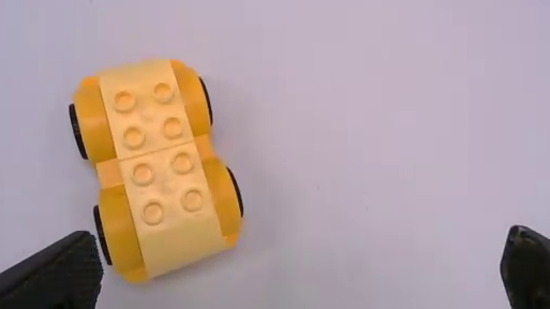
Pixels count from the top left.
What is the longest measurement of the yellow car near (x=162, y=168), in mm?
89
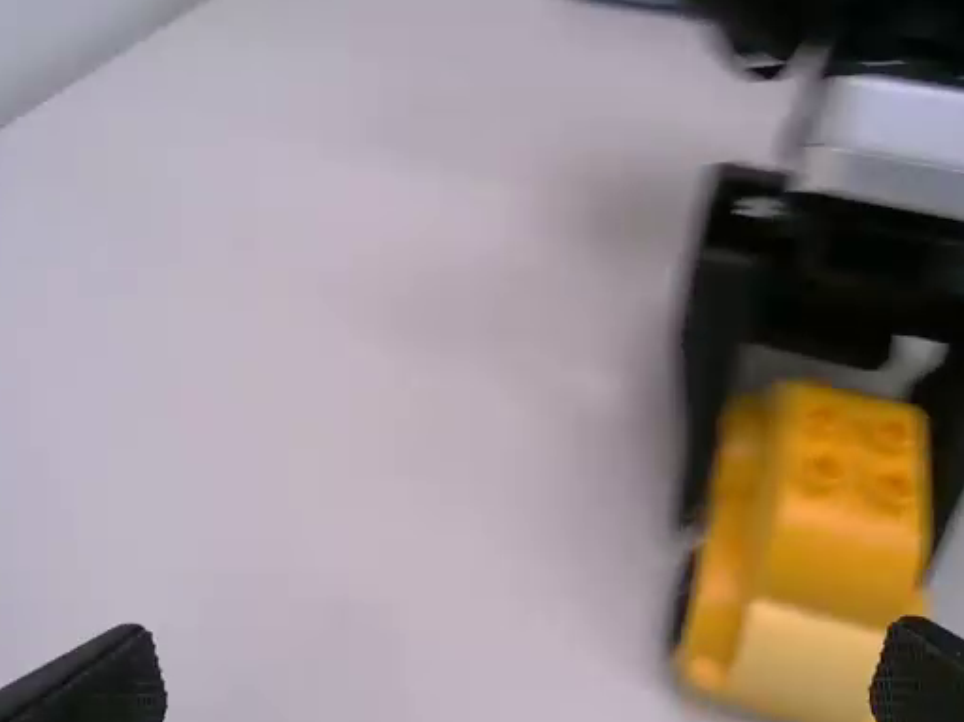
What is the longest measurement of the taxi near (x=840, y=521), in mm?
90
